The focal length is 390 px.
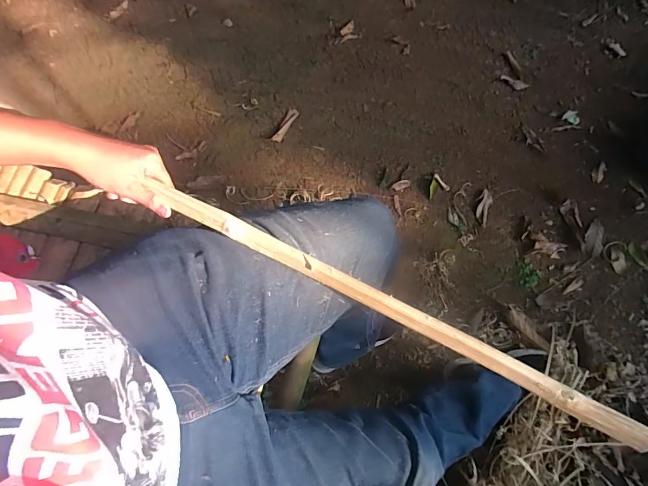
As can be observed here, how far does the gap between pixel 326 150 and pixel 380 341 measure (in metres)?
0.568

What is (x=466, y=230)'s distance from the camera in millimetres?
1062

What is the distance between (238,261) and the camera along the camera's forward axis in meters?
0.465

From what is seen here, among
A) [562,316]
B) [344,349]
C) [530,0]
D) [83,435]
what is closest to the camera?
[83,435]

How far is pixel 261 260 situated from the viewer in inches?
18.57

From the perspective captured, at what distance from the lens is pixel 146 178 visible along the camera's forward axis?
1.596ft

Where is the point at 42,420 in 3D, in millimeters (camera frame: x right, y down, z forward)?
(-169, 107, 255)

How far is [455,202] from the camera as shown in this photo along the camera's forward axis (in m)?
1.083

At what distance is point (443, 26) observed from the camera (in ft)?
4.107

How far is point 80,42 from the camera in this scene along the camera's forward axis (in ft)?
4.395

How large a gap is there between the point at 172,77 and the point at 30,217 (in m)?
0.786

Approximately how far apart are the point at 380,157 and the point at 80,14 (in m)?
1.090

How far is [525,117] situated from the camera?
115.3cm

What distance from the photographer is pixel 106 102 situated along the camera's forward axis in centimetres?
123.5

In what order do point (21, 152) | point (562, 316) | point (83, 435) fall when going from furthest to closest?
point (562, 316) > point (21, 152) > point (83, 435)

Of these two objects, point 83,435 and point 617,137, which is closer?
point 83,435

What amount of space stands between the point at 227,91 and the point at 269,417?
1.009 metres

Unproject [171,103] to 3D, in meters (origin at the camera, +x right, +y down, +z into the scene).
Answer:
(-0.453, -0.423, 1.236)

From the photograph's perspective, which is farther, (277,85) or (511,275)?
(277,85)

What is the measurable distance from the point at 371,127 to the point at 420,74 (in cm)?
24.8

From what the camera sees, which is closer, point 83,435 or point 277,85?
point 83,435

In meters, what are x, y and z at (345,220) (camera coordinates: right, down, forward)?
(0.029, -0.029, 0.504)

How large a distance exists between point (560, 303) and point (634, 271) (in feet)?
0.769
